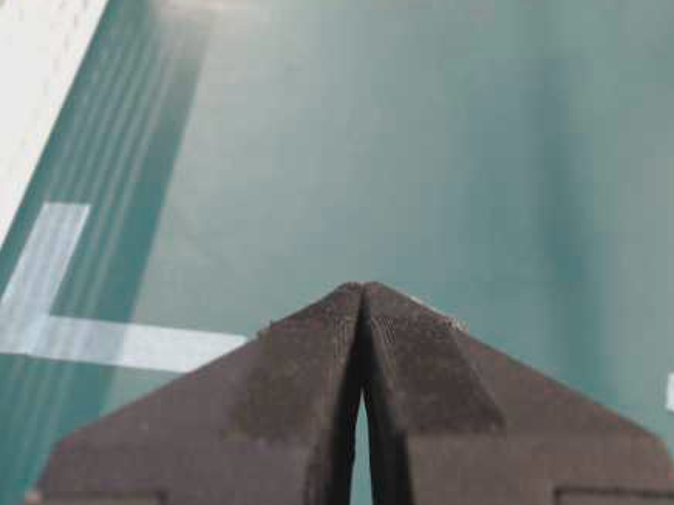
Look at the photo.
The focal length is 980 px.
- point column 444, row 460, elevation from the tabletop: 0.205 m
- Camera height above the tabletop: 0.263 m
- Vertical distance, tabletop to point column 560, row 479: 0.206 m
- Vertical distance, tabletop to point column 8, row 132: 0.036 m
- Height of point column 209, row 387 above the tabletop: 0.194 m
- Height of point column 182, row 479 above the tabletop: 0.205 m
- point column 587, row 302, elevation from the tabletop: 0.000 m
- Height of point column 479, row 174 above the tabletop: 0.000 m
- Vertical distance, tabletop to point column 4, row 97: 0.051 m
